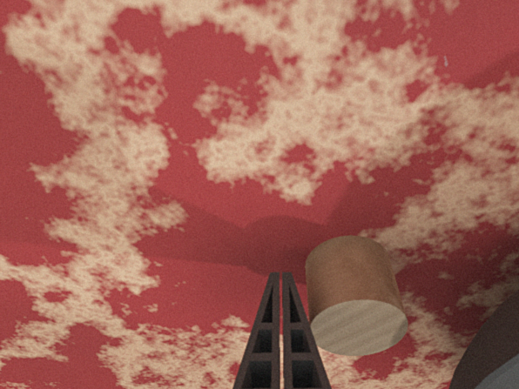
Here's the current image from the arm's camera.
Question: How far forward along the gripper's pointing direction does the spot at column 103, row 178 sit relative to the gripper's fingertips (millimeters)?
Answer: 14 mm

Question: The cylinder — depth (millimeters)?
Answer: 117 mm

Question: right of the claw: the cylinder?
Answer: Yes

Question: Left or right: which way must the jaws travel to line up with the spot at column 462, row 351?
Answer: Right

Question: I need to center on the spot at column 103, row 178. Shift left or right?
Answer: Left

